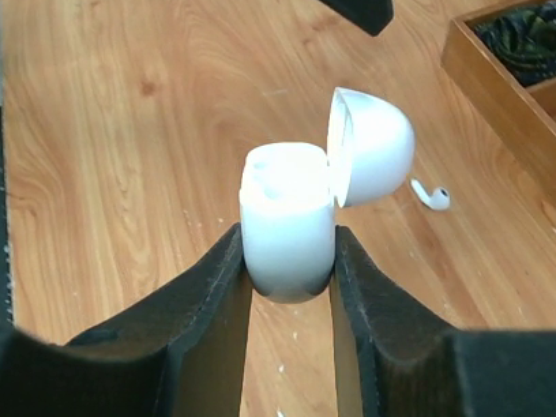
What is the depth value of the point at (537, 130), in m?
0.348 m
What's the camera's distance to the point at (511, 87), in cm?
35.6 cm
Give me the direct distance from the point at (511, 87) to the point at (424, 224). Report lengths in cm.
11.4 cm
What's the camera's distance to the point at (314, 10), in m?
0.480 m
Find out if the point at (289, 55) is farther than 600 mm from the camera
no
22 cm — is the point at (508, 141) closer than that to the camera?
no
